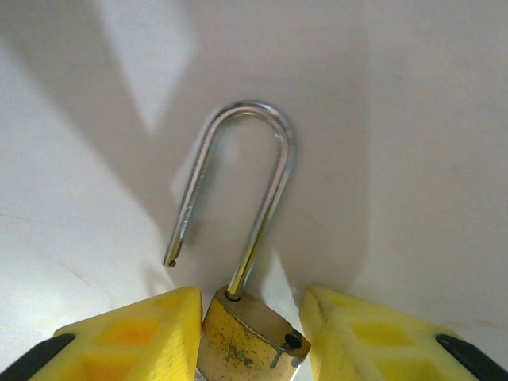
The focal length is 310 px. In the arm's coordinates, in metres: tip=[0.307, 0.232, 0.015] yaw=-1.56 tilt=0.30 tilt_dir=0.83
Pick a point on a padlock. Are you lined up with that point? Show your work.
Padlock: pixel (242, 341)
Spot straight below the gripper: (256, 301)
Offset right in the picture: about -0.001 m
Offset up in the picture: about -0.003 m
Picture right, in the arm's axes = (cos(yaw), sin(yaw)) = (cos(-1.56), sin(-1.56)) = (0.011, -1.000)
Picture up, in the arm's axes = (-sin(yaw), cos(yaw)) = (1.000, 0.011)
Move = offset right * picture right + offset up * picture up = -0.001 * (0.011, -1.000) + (-0.003) * (1.000, 0.011) = (-0.003, 0.001) m
New position = tip + move = (0.307, 0.232) + (-0.003, 0.001) = (0.304, 0.233) m
Distance to move = sqrt((-0.003)^2 + 0.001^2) = 0.003 m
Lined up (within 0.02 m)? 0.003 < 0.02, so yes
